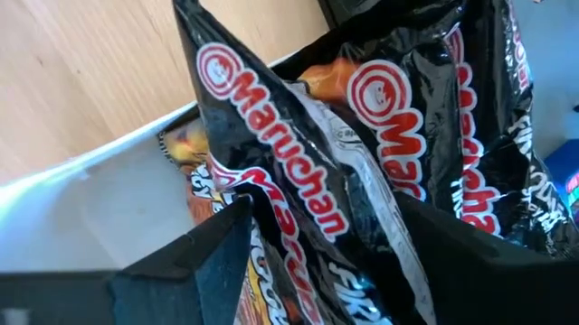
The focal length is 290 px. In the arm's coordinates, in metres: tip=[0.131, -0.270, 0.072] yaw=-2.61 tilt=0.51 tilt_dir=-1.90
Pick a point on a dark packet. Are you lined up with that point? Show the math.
Dark packet: at (327, 213)
Spot straight below the gripper: (316, 211)
Offset right in the picture ~ -0.009 m (measured parallel to the ground, though from here the point appears right of the landing spot)
Offset up in the picture ~ 0.006 m
Picture right, in the arm's axes = (cos(yaw), sin(yaw)) = (cos(-2.61), sin(-2.61)) = (-0.862, -0.507)
Picture up, in the arm's axes = (-sin(yaw), cos(yaw)) = (0.507, -0.862)
Move = offset right * picture right + offset up * picture up = -0.009 * (-0.862, -0.507) + 0.006 * (0.507, -0.862) = (0.011, -0.001) m
New position = tip + move = (0.131, -0.270) + (0.011, -0.001) = (0.142, -0.271) m
Distance to move = sqrt(0.011**2 + (-0.001)**2) = 0.011 m
Lined up (within 0.02 m)? 0.011 < 0.02, so yes
